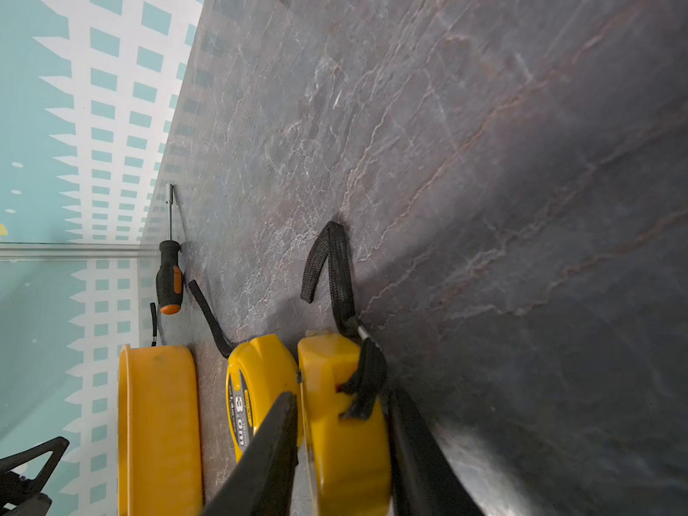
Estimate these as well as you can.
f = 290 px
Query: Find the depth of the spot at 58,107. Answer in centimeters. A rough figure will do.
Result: 44
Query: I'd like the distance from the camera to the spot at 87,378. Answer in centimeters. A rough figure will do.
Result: 74
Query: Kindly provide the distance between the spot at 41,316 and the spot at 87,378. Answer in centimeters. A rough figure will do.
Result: 19
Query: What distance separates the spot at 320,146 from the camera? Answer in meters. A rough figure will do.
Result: 0.15
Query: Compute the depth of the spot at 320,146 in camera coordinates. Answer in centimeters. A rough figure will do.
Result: 15
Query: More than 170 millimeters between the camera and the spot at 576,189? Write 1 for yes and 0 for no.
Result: 0
